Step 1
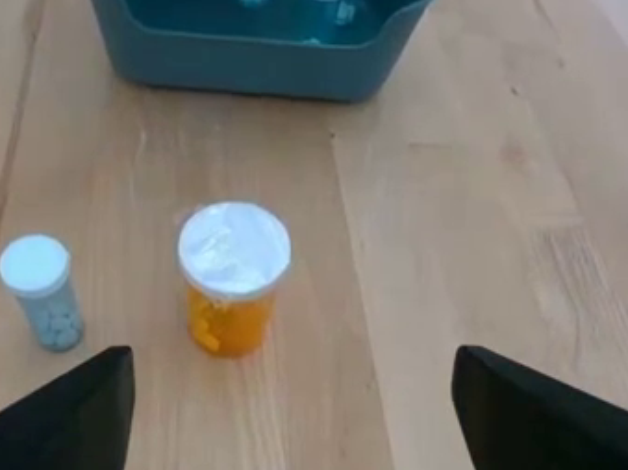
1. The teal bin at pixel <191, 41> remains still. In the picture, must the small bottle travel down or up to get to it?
up
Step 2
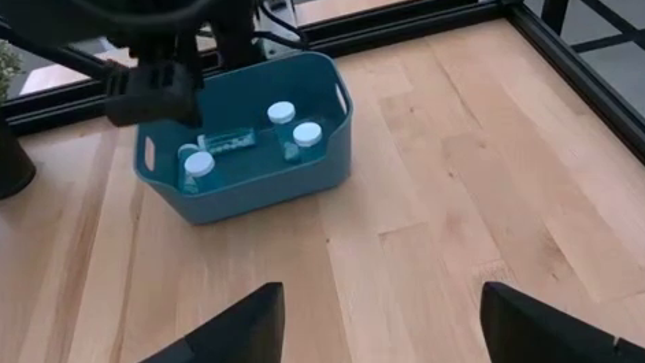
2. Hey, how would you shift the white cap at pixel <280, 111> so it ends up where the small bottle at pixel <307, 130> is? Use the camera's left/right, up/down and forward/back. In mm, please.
right 28; down 20; back 6
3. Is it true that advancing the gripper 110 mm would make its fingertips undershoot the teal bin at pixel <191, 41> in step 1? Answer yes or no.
yes
